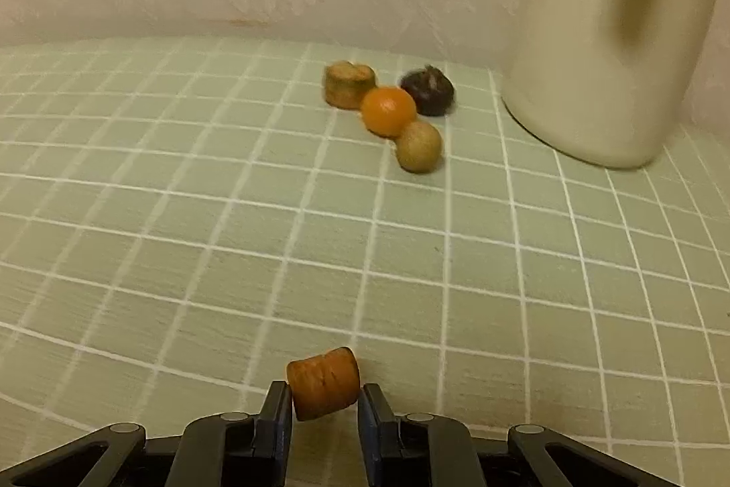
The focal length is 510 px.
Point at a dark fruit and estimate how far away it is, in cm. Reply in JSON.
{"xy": [428, 85], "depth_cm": 31.0}
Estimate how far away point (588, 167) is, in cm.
29.5
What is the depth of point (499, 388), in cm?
19.2
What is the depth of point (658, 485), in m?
0.062
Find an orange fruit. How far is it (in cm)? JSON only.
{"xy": [387, 109], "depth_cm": 28.5}
